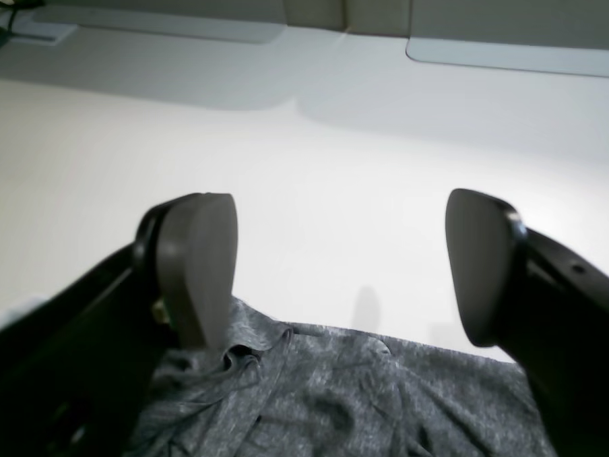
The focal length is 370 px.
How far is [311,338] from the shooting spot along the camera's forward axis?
347mm

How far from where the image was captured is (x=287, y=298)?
0.371 meters

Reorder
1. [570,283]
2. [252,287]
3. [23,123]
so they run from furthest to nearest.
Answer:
[23,123], [252,287], [570,283]

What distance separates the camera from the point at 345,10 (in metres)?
0.579

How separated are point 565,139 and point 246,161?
41.3 cm

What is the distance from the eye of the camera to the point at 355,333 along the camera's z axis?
1.133 ft

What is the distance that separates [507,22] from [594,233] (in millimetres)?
353

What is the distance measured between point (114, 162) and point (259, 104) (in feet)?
0.646

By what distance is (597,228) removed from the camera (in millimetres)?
380

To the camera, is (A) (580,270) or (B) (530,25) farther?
(B) (530,25)

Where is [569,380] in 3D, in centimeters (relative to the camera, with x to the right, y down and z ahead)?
(4.8, 2.7, 6.2)

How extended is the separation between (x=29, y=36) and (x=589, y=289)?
0.819 m

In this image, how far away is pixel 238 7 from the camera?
2.023ft

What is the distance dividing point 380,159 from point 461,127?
0.126 m

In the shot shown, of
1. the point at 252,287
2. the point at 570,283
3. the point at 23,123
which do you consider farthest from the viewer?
the point at 23,123

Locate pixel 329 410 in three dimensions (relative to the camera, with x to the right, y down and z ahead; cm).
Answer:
(2.2, 15.2, 31.1)

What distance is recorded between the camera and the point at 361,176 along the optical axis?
1.451 feet

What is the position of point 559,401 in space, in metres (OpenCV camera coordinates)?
(0.048, 0.032, 0.065)

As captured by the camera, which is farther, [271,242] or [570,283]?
[271,242]

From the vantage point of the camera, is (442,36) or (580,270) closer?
(580,270)

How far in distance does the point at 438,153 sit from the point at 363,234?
15.4 cm

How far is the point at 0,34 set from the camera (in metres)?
0.639

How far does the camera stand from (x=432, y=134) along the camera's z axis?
1.538 ft
